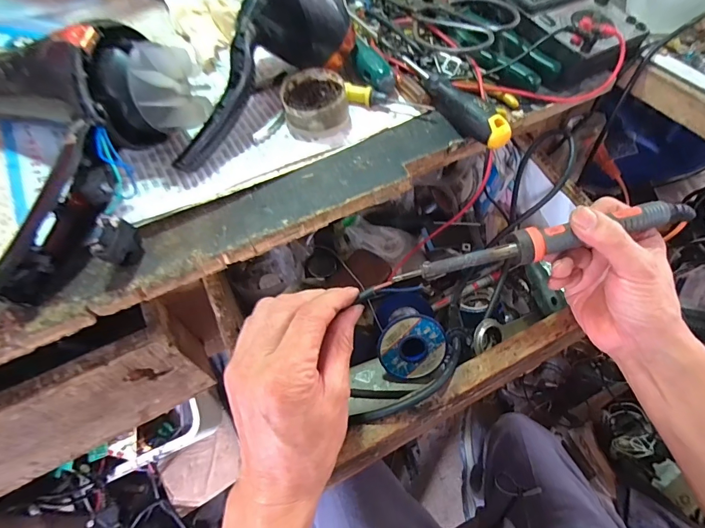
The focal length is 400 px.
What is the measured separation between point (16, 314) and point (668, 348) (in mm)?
440

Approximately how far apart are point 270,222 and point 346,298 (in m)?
0.09

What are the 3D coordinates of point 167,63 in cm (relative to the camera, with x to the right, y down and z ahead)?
(-12.8, -14.1, 29.6)

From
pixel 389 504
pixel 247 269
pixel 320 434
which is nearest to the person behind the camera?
pixel 320 434

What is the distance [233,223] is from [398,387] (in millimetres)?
210

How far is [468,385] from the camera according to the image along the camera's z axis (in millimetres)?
312

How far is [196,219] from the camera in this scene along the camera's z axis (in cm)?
31.1

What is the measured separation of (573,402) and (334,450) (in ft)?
2.72

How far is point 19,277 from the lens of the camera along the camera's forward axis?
10.47 inches

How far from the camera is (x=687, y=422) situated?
0.27 m

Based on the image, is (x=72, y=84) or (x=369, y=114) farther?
(x=369, y=114)

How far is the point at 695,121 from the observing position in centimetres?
37.1

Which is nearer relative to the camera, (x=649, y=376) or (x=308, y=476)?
(x=308, y=476)

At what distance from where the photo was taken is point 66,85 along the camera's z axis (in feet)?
0.93

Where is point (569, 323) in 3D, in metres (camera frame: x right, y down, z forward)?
(0.192, 0.052, 0.333)

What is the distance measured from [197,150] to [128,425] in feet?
0.94

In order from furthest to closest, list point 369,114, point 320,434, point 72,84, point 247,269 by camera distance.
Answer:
1. point 247,269
2. point 369,114
3. point 72,84
4. point 320,434

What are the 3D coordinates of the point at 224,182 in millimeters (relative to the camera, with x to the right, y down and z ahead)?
(-98, -64, 323)

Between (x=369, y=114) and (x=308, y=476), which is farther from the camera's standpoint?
(x=369, y=114)

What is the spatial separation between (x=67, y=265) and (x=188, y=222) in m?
0.08

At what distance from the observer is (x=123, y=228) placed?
27.5 centimetres

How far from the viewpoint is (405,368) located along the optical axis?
371mm

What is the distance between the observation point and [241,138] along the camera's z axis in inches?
13.99
